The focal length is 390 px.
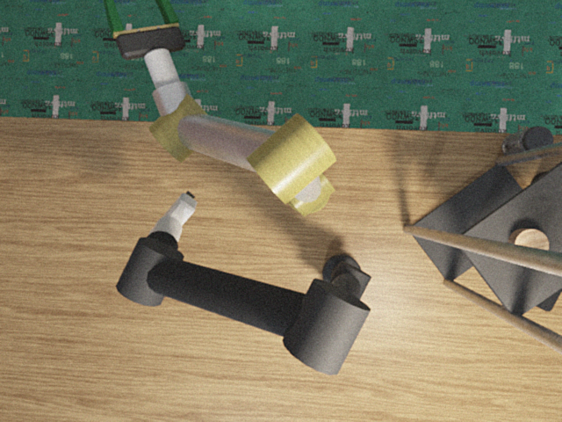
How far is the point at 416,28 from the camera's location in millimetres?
1808

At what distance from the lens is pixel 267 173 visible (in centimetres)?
48.1

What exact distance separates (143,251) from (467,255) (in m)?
0.495

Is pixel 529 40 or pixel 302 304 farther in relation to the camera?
pixel 529 40

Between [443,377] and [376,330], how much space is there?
191mm

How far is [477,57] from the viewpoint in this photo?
179.2 cm

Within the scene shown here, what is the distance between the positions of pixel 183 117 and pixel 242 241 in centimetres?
39.7

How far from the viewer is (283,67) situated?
185.1 centimetres

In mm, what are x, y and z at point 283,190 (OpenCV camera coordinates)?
(3, -26, 489)

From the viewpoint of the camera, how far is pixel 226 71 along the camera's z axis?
186.9cm

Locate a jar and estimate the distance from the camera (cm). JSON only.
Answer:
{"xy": [527, 140], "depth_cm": 81.6}

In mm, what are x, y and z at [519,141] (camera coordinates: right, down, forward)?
(507, -149, 836)

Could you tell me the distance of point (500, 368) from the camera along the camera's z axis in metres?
0.923

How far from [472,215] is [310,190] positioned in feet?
1.554

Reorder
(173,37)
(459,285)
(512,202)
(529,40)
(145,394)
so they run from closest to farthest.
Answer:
(512,202)
(173,37)
(459,285)
(145,394)
(529,40)

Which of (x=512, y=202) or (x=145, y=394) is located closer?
(x=512, y=202)

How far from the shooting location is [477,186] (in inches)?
35.81

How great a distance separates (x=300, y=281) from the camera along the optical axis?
95.2 centimetres
